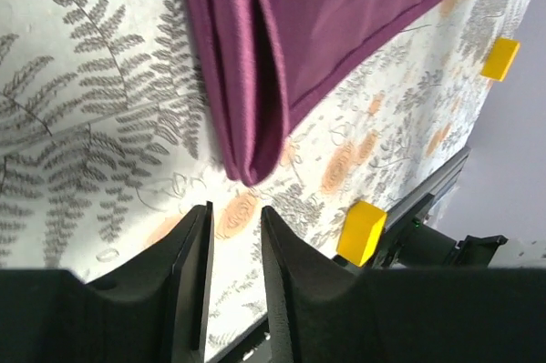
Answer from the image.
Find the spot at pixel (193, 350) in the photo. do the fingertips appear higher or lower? higher
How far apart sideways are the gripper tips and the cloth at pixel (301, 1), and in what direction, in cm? 2.7 cm right
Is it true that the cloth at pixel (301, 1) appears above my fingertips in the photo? yes
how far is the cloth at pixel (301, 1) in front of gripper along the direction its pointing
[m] 0.071 m
